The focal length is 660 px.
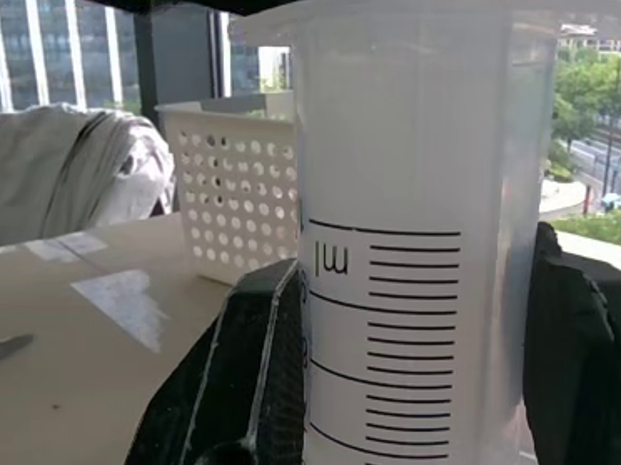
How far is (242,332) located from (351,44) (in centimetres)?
3.8

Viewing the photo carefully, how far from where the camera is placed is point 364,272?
87 millimetres

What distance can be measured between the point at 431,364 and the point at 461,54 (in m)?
0.040

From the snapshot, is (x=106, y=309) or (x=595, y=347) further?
(x=106, y=309)

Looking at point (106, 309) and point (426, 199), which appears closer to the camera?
point (426, 199)

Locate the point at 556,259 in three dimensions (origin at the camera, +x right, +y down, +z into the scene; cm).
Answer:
(3.4, 0.4, 8.8)

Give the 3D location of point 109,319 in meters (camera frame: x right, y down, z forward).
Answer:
(-0.130, 0.057, 0.434)

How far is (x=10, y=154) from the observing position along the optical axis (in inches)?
36.04

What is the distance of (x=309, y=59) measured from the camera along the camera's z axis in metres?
0.088

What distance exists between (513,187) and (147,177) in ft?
2.679

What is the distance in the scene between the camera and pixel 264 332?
3.04 inches

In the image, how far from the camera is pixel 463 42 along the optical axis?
0.079 metres

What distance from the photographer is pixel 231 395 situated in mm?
66

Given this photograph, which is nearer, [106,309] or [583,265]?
[583,265]

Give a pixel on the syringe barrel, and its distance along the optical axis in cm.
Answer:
(401, 349), 8.8 cm

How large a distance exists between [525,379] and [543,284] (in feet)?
0.052

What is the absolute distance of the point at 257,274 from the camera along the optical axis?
0.093 metres

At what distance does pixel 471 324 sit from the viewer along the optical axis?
0.284ft
